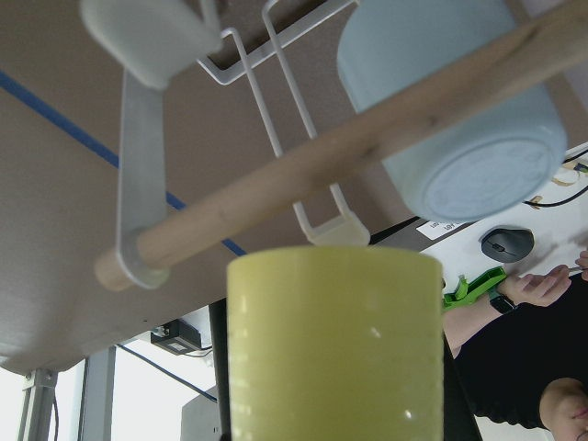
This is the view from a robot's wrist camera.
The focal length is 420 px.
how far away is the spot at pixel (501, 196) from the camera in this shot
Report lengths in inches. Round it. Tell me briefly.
Maybe 6 inches.

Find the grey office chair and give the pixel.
No grey office chair in view, so I can't say.

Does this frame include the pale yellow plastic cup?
Yes.

